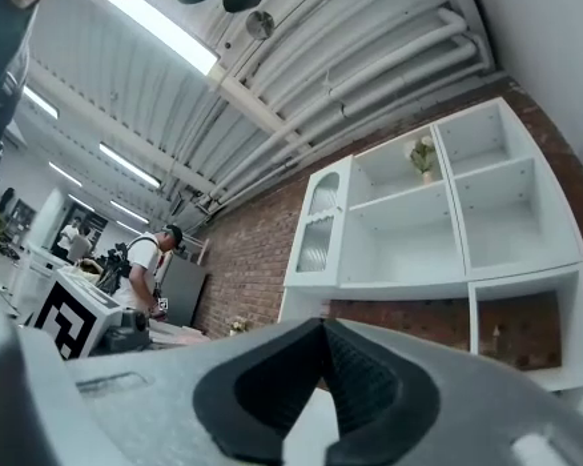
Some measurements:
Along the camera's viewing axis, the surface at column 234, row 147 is 2635mm out.
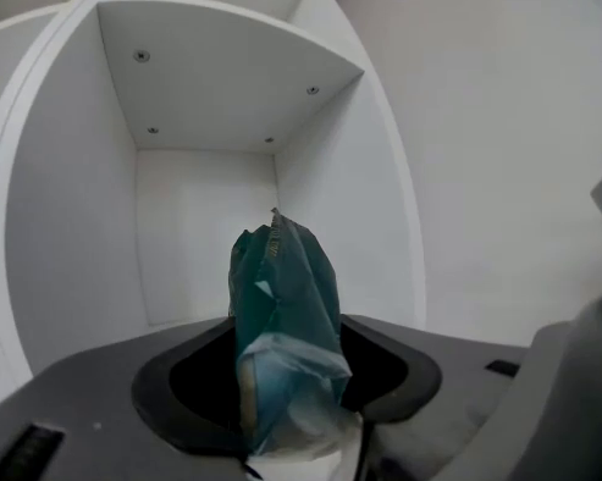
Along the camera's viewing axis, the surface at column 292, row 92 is 195mm out.
